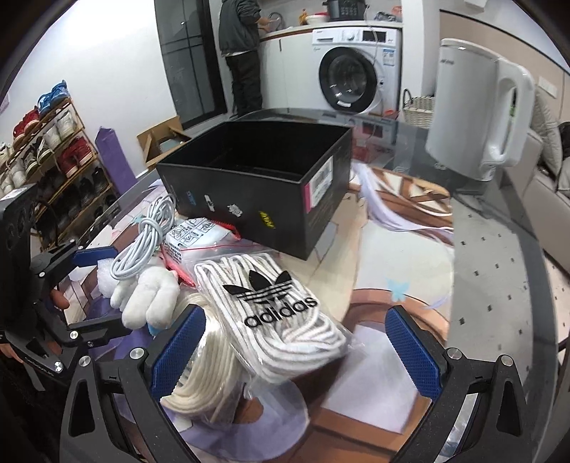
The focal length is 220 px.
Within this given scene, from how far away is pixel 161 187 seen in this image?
0.299 metres

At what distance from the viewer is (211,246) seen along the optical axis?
16.6 cm

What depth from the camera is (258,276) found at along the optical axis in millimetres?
138

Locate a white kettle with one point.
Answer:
(474,107)

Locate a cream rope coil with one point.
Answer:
(207,378)

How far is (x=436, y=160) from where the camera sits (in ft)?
0.978

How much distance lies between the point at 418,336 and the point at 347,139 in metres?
0.170

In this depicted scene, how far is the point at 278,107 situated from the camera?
69.30 inches

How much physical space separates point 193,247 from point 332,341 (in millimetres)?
127

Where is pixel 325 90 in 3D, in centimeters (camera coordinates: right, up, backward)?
(20.0, 105.7, -119.5)

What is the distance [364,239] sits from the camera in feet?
0.622

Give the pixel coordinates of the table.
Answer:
(499, 271)

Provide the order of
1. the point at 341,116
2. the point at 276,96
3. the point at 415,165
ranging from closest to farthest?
the point at 415,165 → the point at 341,116 → the point at 276,96

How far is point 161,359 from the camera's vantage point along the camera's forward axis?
62 millimetres

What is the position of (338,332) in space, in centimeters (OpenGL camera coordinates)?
(2.4, -4.8, -11.4)

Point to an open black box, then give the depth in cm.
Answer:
[257,185], 14.2 cm

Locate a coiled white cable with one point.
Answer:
[143,242]

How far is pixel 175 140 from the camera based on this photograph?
42.29 inches

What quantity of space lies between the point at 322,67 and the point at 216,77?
1.327 meters

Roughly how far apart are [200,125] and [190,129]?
0.122 metres

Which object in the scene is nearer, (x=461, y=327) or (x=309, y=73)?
(x=461, y=327)

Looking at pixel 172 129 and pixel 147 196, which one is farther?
pixel 172 129
